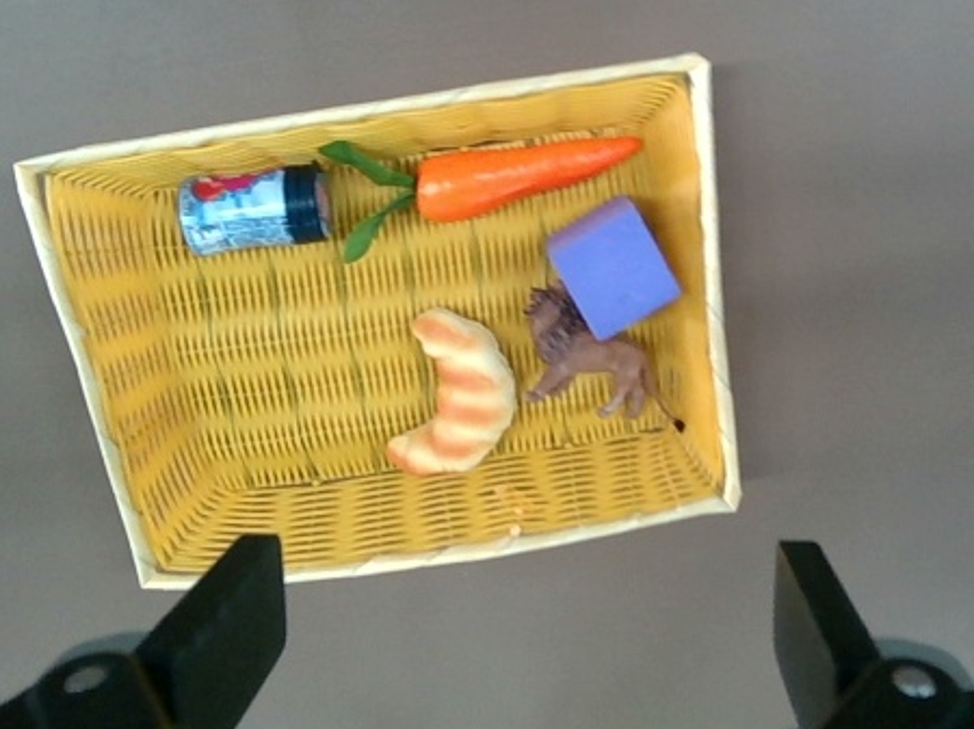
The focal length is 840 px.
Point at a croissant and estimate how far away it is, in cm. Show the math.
Position in the image: (475, 403)
Edges: (443, 469), (472, 320)
Span in pixels = sqrt((472 - 443)^2 + (469 - 320)^2) = 152 px
True span ≈ 10.1 cm
Distance = focal length * true span / span in pixels = 840 * 10.1 / 152 = 55.8 cm
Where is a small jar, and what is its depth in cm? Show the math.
Position in the image: (269, 208)
Edges: (180, 219), (328, 201)
Span in pixels = sqrt((328 - 180)^2 + (219 - 201)^2) = 149 px
True span ≈ 8.4 cm
Distance = focal length * true span / span in pixels = 840 * 8.4 / 149 = 47.4 cm
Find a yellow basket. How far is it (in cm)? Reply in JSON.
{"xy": [249, 379], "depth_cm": 56.0}
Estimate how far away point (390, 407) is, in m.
0.572
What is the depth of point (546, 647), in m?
0.630
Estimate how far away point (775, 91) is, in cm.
54.9
